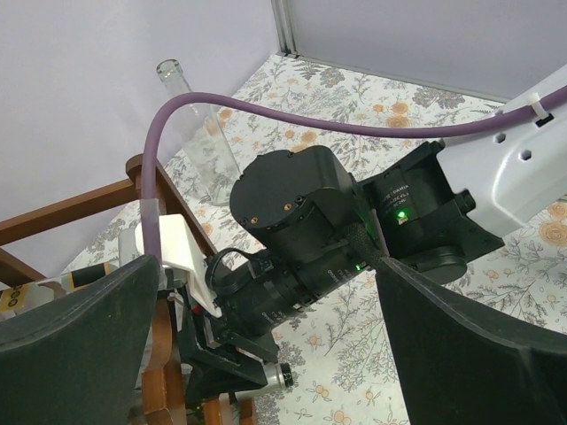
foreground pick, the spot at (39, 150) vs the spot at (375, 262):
spot at (375, 262)
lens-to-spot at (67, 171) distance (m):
0.595
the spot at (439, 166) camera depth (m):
0.253
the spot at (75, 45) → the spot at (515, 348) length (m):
0.640
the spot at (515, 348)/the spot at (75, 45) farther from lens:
spot at (75, 45)
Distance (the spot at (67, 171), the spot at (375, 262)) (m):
0.536
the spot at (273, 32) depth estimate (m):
0.887
